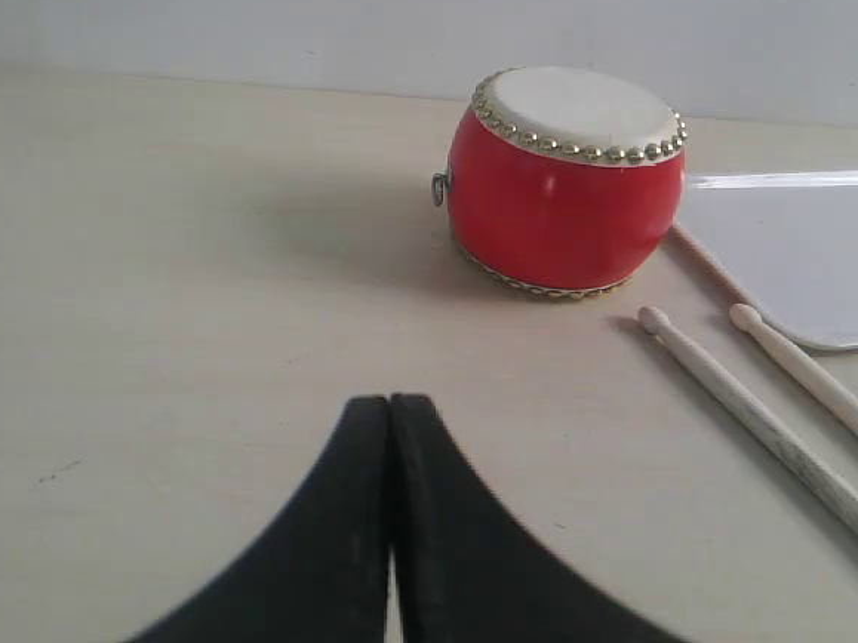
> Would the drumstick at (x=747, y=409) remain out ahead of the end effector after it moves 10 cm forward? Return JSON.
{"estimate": true}
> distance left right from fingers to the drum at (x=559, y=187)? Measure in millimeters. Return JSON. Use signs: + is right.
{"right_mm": 92}
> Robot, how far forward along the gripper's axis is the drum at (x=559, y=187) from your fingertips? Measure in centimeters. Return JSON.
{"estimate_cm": 27.3}
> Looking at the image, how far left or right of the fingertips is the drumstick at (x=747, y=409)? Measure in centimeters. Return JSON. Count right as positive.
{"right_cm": 18.4}
